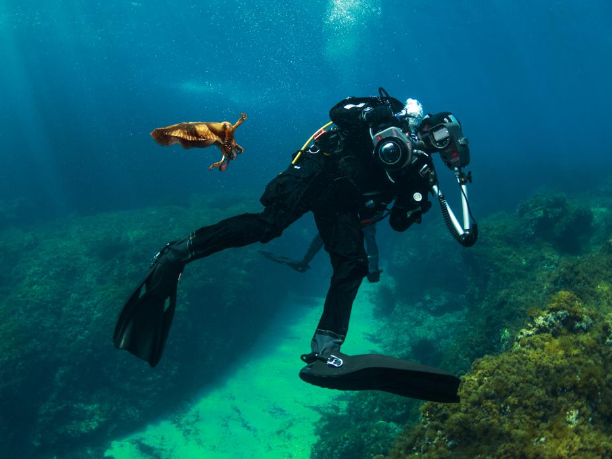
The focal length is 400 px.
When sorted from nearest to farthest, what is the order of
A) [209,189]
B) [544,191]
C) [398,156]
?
[398,156] < [544,191] < [209,189]

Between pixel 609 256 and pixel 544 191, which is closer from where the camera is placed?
pixel 609 256

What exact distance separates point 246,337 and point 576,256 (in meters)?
9.36

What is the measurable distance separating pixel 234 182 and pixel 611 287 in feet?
98.7

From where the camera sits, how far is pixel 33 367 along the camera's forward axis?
10168mm

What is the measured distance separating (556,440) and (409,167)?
2730mm

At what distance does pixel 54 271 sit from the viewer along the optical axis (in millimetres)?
12941

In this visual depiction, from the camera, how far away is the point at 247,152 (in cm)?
4887

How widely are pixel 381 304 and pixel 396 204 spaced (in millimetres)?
12909

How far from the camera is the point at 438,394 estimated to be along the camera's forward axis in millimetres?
2900

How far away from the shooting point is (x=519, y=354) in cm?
469

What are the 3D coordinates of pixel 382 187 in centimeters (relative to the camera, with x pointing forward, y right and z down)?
(370, 69, -38)

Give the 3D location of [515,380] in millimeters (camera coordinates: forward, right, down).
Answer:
(4260, 2127, 1543)

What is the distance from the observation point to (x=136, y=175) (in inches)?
1255

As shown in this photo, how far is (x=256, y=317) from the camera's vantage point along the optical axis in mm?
13704

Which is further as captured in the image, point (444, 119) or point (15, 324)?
point (15, 324)

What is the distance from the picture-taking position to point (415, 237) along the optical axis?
19.2 meters

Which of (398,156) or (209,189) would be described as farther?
(209,189)

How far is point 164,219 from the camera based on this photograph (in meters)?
16.6

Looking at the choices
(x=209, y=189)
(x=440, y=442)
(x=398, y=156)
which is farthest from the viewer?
(x=209, y=189)

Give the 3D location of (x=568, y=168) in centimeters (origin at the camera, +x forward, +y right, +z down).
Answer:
(3972, 2461, -581)

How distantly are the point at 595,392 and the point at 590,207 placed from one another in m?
16.5

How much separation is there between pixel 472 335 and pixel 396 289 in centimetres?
835
